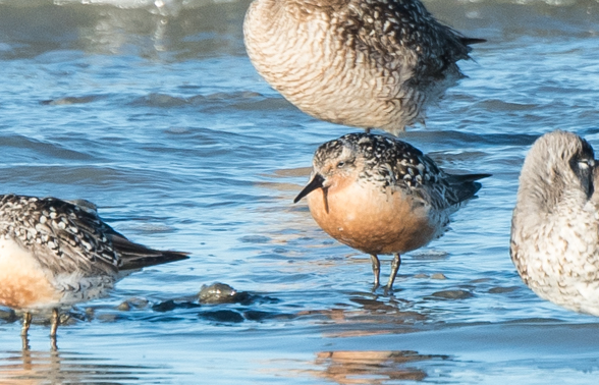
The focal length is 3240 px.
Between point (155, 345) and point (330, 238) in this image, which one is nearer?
point (155, 345)

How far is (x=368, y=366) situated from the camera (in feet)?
41.3

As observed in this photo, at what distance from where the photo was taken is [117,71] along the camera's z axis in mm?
25545

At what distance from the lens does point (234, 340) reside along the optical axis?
1343cm

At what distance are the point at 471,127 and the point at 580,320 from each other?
852 cm

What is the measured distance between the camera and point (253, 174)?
1963 cm

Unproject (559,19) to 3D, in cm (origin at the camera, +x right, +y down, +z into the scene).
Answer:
(229, -152, 2847)

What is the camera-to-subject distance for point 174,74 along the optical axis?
25.3m

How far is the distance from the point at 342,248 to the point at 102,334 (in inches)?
141

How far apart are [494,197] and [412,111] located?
2.93 meters

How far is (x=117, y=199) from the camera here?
18227mm

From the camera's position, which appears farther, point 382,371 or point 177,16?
point 177,16

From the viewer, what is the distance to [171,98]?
23150 millimetres

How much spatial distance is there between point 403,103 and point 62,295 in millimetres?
7884

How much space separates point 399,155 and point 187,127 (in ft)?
18.2

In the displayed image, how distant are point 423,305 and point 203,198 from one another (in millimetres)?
3983

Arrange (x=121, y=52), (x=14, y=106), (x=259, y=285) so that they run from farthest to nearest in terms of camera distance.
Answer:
(x=121, y=52)
(x=14, y=106)
(x=259, y=285)

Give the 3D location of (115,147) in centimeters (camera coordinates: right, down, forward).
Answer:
(-116, -28, 2040)

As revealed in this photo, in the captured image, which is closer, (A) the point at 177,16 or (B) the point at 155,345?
(B) the point at 155,345

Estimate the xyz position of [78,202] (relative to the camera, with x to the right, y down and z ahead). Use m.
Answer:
(-1.19, 0.05, 17.59)

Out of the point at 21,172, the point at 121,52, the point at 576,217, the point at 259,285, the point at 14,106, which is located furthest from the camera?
the point at 121,52

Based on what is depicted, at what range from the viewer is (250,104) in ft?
76.3

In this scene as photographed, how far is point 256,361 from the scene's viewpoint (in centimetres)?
1277
